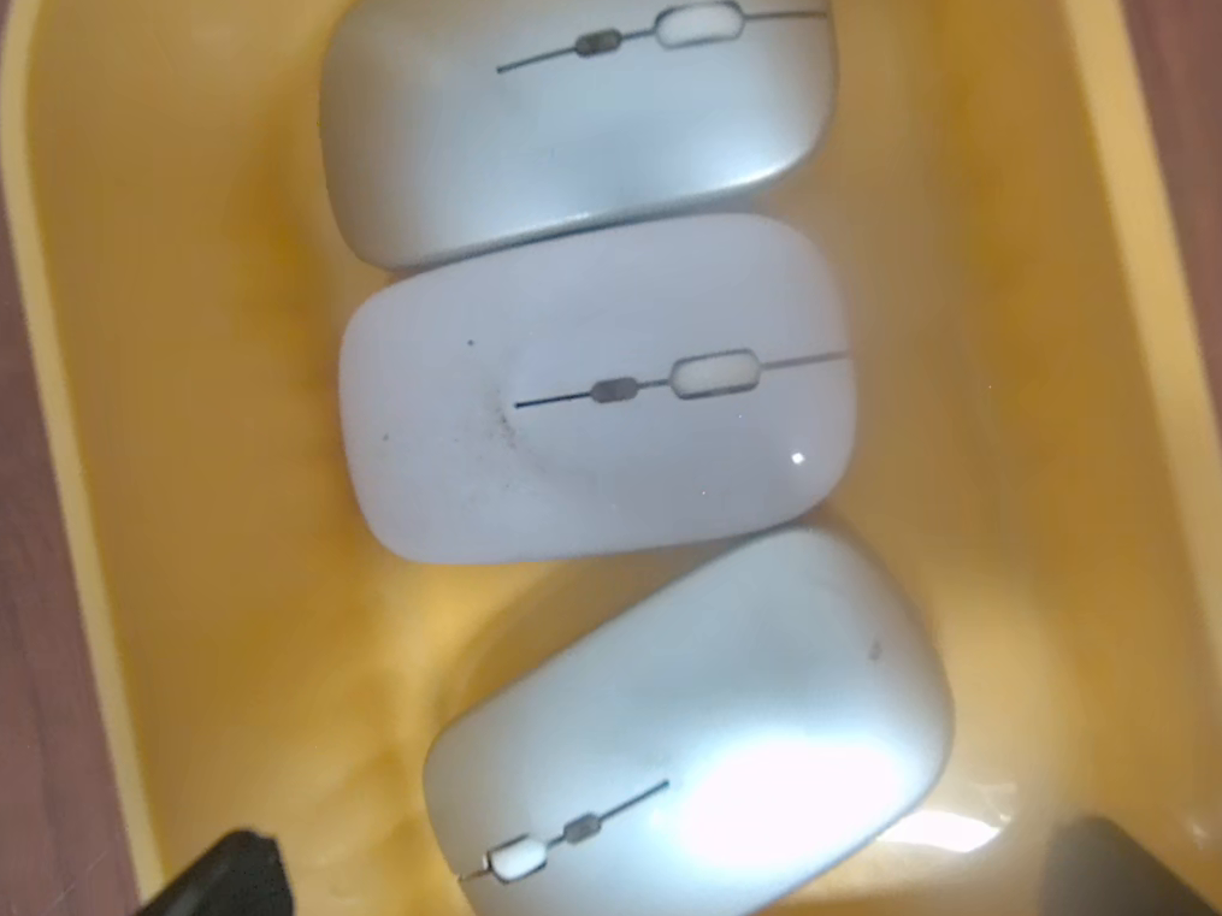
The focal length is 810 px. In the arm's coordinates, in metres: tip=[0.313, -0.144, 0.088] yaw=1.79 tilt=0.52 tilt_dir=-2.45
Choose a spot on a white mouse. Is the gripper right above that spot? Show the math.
White mouse: at (728, 738)
Where the gripper would land: (750, 687)
Offset right in the picture: about -0.004 m
Offset up in the picture: about -0.008 m
Picture right, in the arm's axes = (cos(yaw), sin(yaw)) = (cos(1.79), sin(1.79)) = (-0.217, 0.976)
Picture up, in the arm's axes = (-sin(yaw), cos(yaw)) = (-0.976, -0.217)
Move = offset right * picture right + offset up * picture up = -0.004 * (-0.217, 0.976) + (-0.008) * (-0.976, -0.217) = (0.009, -0.002) m
New position = tip + move = (0.313, -0.144) + (0.009, -0.002) = (0.322, -0.146) m
Distance to move = sqrt(0.009^2 + (-0.002)^2) = 0.009 m
Lined up (within 0.02 m)? 0.009 < 0.02, so yes
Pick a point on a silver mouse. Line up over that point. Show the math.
Silver mouse: at (584, 71)
Where the gripper would land: (750, 687)
Offset right in the picture: about -0.029 m
Offset up in the picture: about 0.105 m
Picture right, in the arm's axes = (cos(yaw), sin(yaw)) = (cos(1.79), sin(1.79)) = (-0.217, 0.976)
Picture up, in the arm's axes = (-sin(yaw), cos(yaw)) = (-0.976, -0.217)
Move = offset right * picture right + offset up * picture up = -0.029 * (-0.217, 0.976) + 0.105 * (-0.976, -0.217) = (-0.096, -0.051) m
New position = tip + move = (0.313, -0.144) + (-0.096, -0.051) = (0.217, -0.195) m
Distance to move = sqrt((-0.096)^2 + (-0.051)^2) = 0.109 m
Lined up before the move (within 0.02 m)? 0.109 >= 0.02, so no
